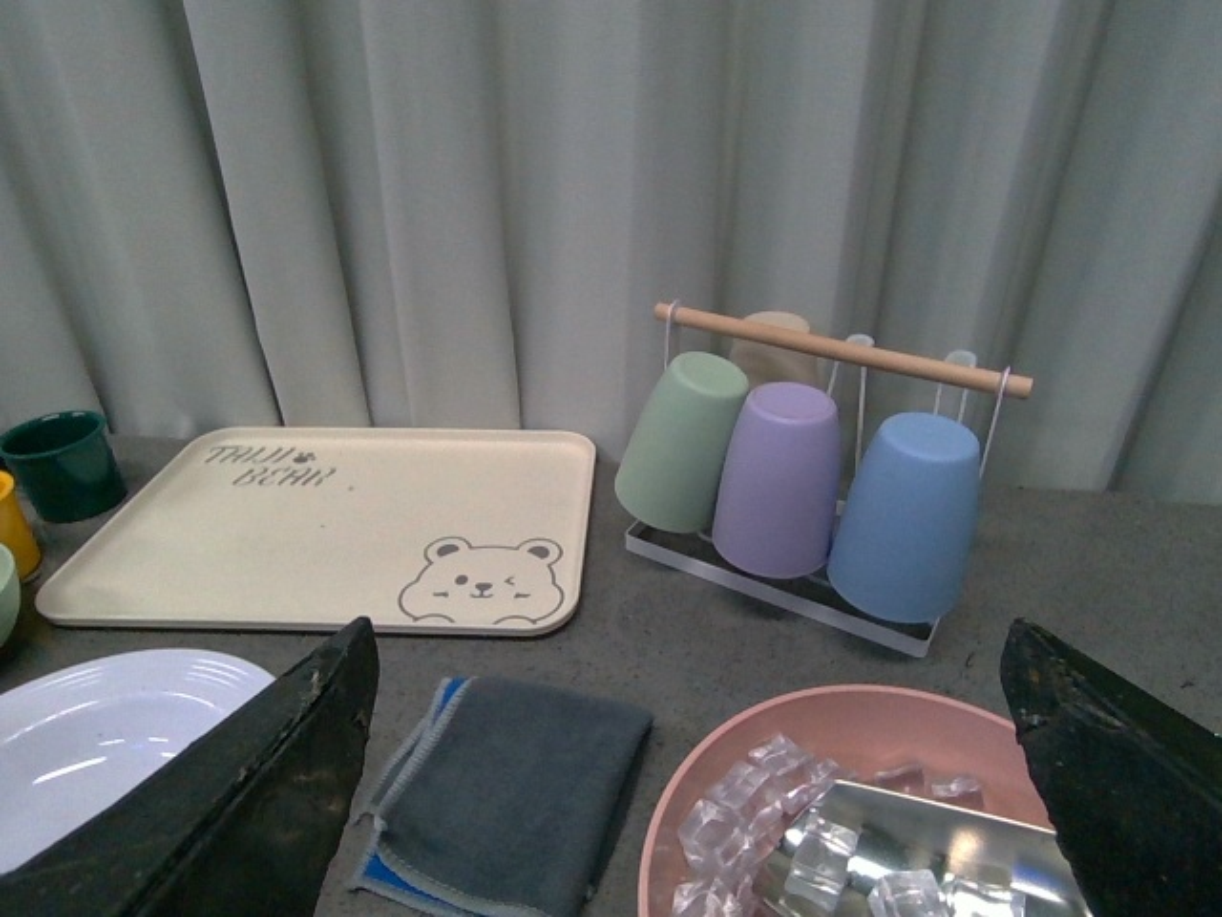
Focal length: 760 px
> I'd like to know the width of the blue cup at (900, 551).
It's about 6.9 centimeters across.
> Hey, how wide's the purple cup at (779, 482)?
I'd estimate 6.7 centimeters.
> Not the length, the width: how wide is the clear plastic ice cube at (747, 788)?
About 2.3 centimeters, judging by the image.
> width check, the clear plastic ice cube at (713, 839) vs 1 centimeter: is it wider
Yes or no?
yes
